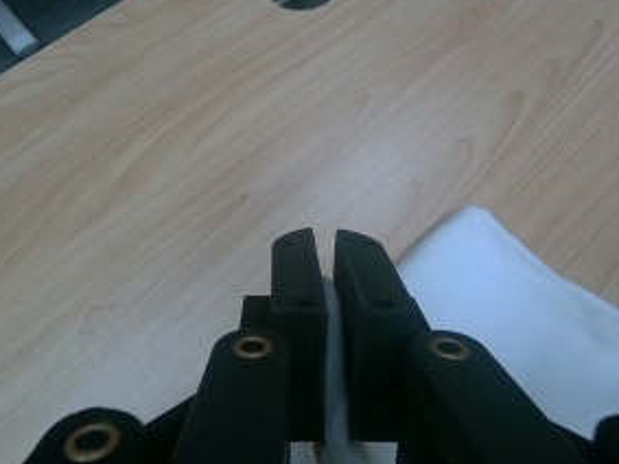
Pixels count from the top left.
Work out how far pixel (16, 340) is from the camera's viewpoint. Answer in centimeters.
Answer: approximately 23.0 cm
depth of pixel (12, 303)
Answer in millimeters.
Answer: approximately 239 mm
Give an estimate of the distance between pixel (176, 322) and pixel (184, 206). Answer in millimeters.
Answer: approximately 66 mm
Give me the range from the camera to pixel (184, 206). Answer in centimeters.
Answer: approximately 26.3 cm
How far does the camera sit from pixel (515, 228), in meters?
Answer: approximately 0.256 m
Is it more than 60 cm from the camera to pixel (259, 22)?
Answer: no
